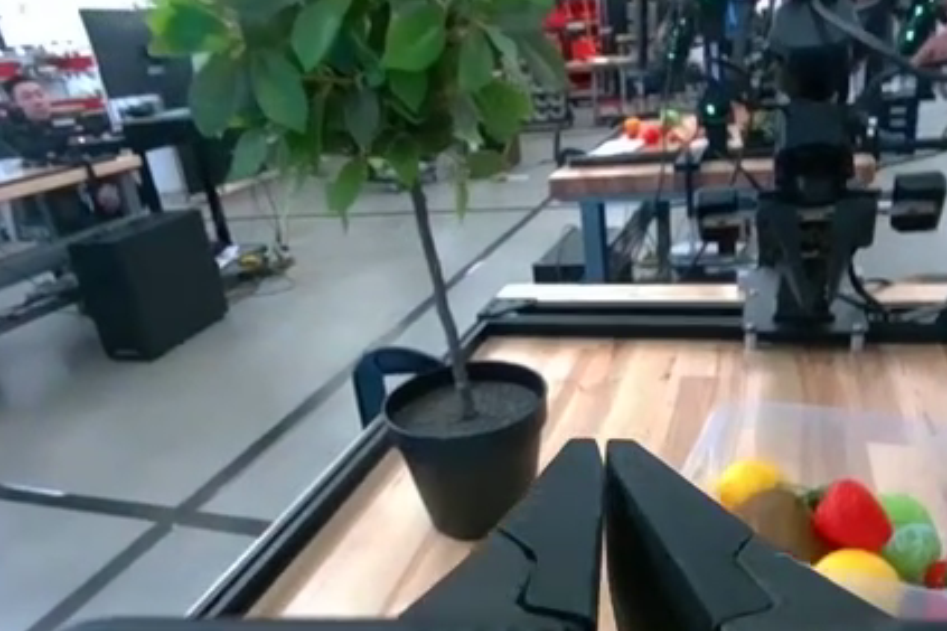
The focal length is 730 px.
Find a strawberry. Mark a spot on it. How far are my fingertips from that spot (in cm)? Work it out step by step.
Where the fingertips would meet: pixel (615, 478), depth ~ 11.0 cm
Strawberry: pixel (847, 520), depth ~ 41.7 cm
Ahead = object depth - fingertip depth = 41.7 - 11.0 = 30.7 cm
Right of the fingertips ~ 16.3 cm
Down from the fingertips ~ 7.9 cm
Total distance = sqrt(ahead**2 + right**2 + down**2) = sqrt(30.7**2 + 16.3**2 + 7.9**2) = 35.6 cm
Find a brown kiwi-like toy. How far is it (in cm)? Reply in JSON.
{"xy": [773, 511], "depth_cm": 43.6}
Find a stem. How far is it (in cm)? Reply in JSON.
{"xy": [415, 189], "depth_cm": 41.5}
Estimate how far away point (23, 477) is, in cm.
235.8
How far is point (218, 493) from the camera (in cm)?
218.4
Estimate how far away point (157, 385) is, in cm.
292.8
